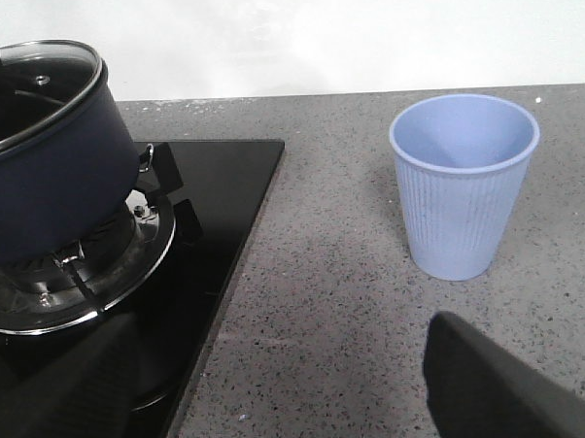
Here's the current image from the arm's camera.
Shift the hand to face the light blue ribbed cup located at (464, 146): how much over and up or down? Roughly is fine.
0.12 metres right, 0.00 metres up
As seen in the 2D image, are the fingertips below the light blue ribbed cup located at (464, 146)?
yes
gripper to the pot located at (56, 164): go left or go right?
left
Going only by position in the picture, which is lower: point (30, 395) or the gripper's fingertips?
point (30, 395)
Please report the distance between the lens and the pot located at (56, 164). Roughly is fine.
approximately 0.29 metres
